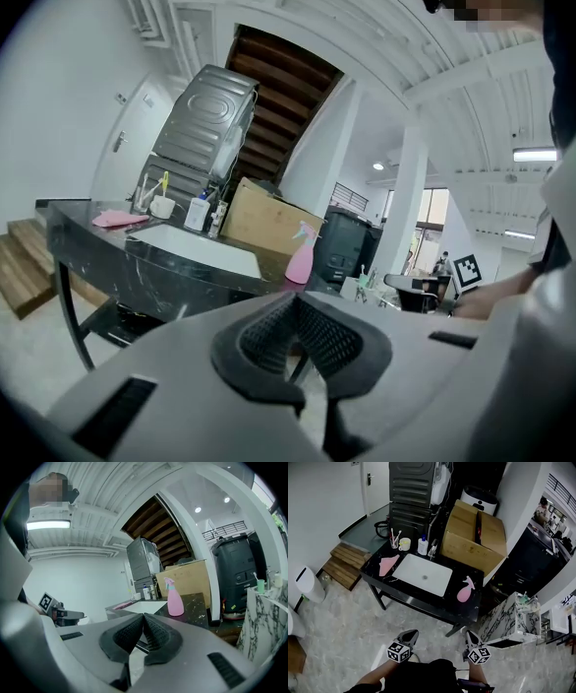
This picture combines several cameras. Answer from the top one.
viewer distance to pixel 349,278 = 40 inches
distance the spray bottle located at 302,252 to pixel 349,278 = 27 inches
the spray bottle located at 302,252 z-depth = 20 inches
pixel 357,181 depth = 182 inches
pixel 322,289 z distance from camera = 20 inches
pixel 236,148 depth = 44 inches
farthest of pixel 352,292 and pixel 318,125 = pixel 318,125
